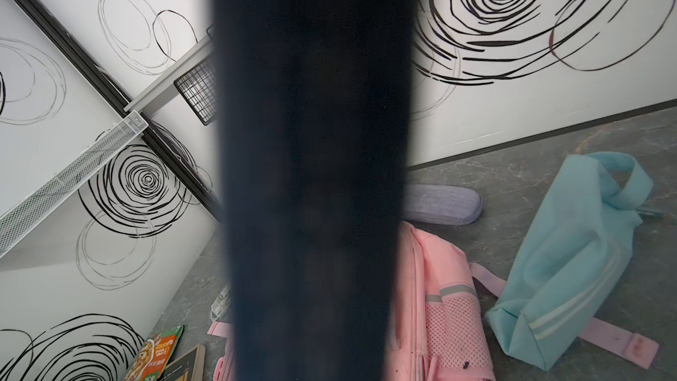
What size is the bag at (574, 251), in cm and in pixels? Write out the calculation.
Physical span ≈ 24.9 cm
Edge pixels: (521, 359), (624, 154)
Apparent span = √((624 − 521)² + (359 − 154)²) = 229 px
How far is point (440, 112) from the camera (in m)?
0.567
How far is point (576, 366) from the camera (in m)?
0.278
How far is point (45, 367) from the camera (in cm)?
62.6
